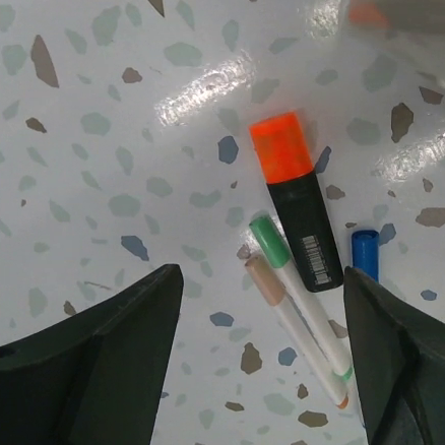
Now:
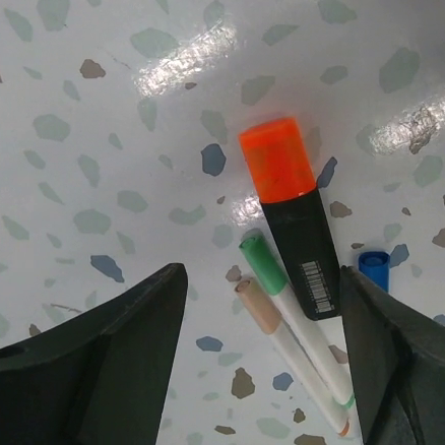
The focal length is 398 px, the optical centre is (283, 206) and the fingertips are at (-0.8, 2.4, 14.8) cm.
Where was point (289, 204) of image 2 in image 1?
[291, 183]
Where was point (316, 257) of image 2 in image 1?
[314, 232]
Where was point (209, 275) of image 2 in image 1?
[222, 253]
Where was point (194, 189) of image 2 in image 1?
[211, 175]
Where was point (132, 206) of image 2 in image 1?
[159, 191]
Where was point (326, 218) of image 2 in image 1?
[323, 200]
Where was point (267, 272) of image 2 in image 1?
[273, 249]
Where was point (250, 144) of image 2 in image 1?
[258, 135]
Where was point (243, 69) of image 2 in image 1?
[253, 74]
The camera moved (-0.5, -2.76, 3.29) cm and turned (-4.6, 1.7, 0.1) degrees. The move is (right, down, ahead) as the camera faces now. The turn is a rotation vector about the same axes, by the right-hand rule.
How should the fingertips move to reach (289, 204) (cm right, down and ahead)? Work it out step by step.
Match in image 1: (291, 183)
Lens distortion: small
Without the rotation = (291, 183) rotated by (4.6, -1.7, -0.1) degrees = (279, 151)
Shift in y = 151 - 204 = -53 px
Pixels from centre = 151 - 206 = -55 px
Depth = (focal length * move down - pixels from centre * move ahead) / shift = (398 * (-2.76) - (-55) * 3.29) / (-53) = (-1098.48 - (-180.95)) / (-53) = -917.53 / (-53) = 17.3 cm
Right of the camera = (x - centre x) * depth / focal length = (289 - 283) * 17.3 / 398 = 0.3 cm
Down from the camera = (y - centre y) * depth / focal length = (204 - 206) * 17.3 / 398 = -0.1 cm
Offset = (right, down, depth) - fingertips = (0.3, -0.1, 17.3) - (-0.8, 2.4, 14.8) = (1.1, -2.5, 2.5) cm
If I closed now, would that point be between the fingertips? no
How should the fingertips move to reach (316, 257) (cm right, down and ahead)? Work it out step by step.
Match in image 1: (314, 232)
Lens distortion: small
Without the rotation = (314, 232) rotated by (4.6, -1.7, -0.1) degrees = (302, 200)
Shift in y = 200 - 257 = -57 px
Pixels from centre = 200 - 206 = -6 px
Depth = (focal length * move down - pixels from centre * move ahead) / shift = (398 * (-2.76) - (-6) * 3.29) / (-57) = (-1098.48 - (-19.74)) / (-57) = -1078.74 / (-57) = 18.9 cm
Right of the camera = (x - centre x) * depth / focal length = (316 - 283) * 18.9 / 398 = 1.6 cm
Down from the camera = (y - centre y) * depth / focal length = (257 - 206) * 18.9 / 398 = 2.4 cm
Offset = (right, down, depth) - fingertips = (1.6, 2.4, 18.9) - (-0.8, 2.4, 14.8) = (2.4, 0.0, 4.1) cm
If I closed now, would that point be between the fingertips? no
